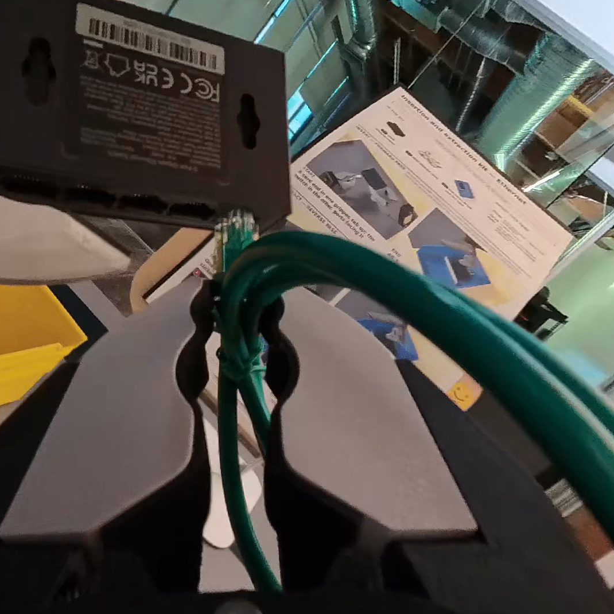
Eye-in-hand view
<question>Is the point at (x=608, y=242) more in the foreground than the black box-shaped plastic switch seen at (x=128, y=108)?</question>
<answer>nope</answer>
